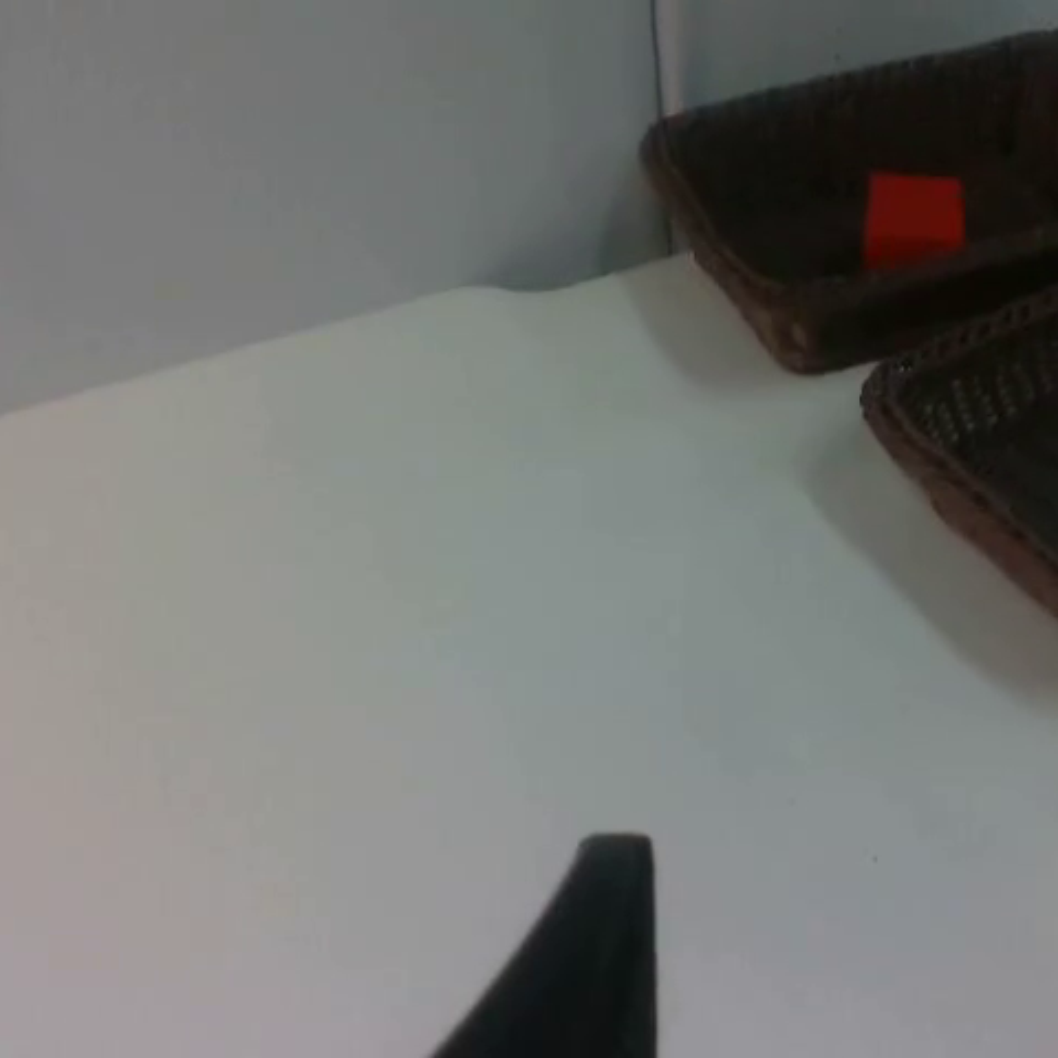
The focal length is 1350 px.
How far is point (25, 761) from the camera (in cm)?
54.9
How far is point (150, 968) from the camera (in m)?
0.482
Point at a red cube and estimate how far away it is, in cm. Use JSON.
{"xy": [911, 217], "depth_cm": 68.2}
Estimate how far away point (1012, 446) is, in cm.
63.7
